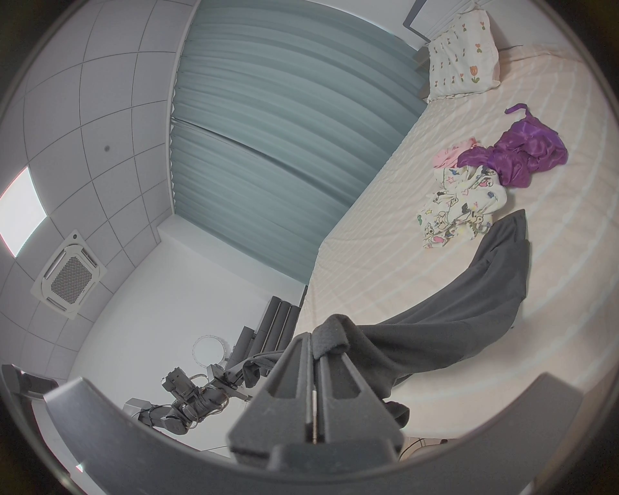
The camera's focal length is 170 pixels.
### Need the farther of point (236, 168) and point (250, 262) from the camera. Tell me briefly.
I'd go with point (250, 262).

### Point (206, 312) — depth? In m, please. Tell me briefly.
The camera is 2.27 m from point (206, 312).

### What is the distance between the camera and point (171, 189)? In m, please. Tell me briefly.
Roughly 2.21 m.

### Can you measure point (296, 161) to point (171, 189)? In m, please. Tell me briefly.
The distance is about 2.25 m.

